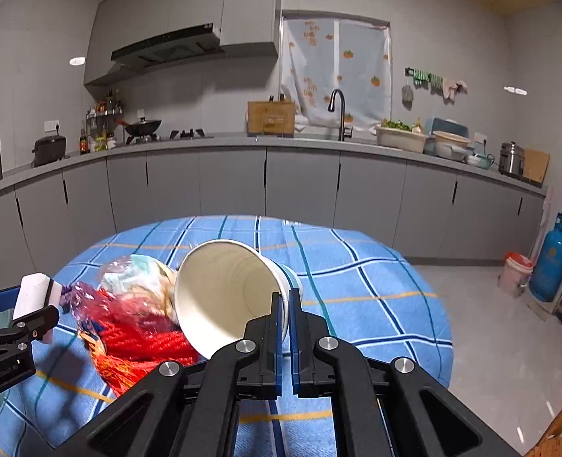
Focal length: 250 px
the spot at (x=468, y=140) camera depth = 4 ft.
the spot at (x=450, y=240) depth = 5 ft.
deeper of the spot at (x=233, y=307) and the spot at (x=181, y=201) = The spot at (x=181, y=201).
